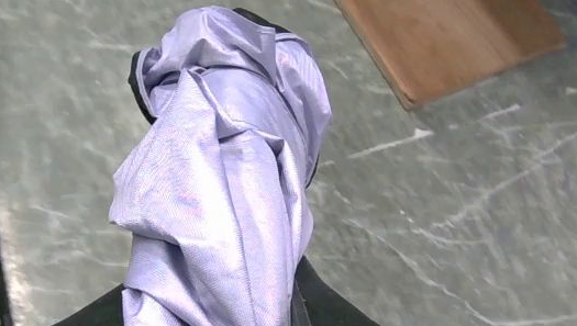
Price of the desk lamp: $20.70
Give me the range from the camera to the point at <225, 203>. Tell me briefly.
Around 8.8 centimeters.
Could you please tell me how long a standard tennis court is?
A standard tennis court is about 23.77 metres (78 feet) long.
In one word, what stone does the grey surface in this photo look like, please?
Marble
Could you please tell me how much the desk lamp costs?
It costs $20.70.
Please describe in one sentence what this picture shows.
A bunched-up piece of shiny lavender fabric with dark edging is seen over a grey marbled surface, with a flat brown wooden piece at the top right.
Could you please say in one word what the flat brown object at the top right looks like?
Board
